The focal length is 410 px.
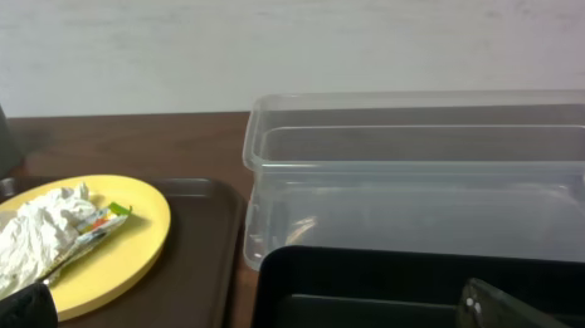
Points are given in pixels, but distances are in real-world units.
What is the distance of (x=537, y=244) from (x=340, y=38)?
0.349m

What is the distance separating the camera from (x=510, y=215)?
38.7 cm

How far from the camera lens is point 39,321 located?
85 millimetres

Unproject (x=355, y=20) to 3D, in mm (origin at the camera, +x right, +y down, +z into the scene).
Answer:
(82, -192, 561)

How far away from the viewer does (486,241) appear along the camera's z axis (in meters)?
0.354

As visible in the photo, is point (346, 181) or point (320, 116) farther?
point (320, 116)

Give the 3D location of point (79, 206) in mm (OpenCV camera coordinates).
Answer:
(-194, 39, 352)

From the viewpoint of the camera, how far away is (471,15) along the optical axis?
56.4cm

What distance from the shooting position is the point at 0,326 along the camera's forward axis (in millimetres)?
72

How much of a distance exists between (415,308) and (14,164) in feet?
1.581

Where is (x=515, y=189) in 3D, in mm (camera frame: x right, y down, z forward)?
(205, 24, 402)

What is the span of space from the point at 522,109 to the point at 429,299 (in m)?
0.203

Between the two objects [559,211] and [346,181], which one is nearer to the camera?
[346,181]

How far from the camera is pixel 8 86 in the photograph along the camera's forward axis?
0.582 m

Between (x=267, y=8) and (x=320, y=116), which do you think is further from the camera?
(x=267, y=8)

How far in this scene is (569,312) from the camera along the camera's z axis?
0.986 feet

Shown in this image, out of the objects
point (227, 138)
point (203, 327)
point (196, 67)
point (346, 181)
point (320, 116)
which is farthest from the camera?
point (196, 67)

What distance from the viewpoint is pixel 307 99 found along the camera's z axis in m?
0.388

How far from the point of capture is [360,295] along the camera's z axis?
308 mm

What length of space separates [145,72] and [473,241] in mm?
474

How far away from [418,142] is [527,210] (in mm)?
114

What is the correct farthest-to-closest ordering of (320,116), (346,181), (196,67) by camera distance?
(196,67) > (320,116) > (346,181)

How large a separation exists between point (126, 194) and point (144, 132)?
0.180 meters
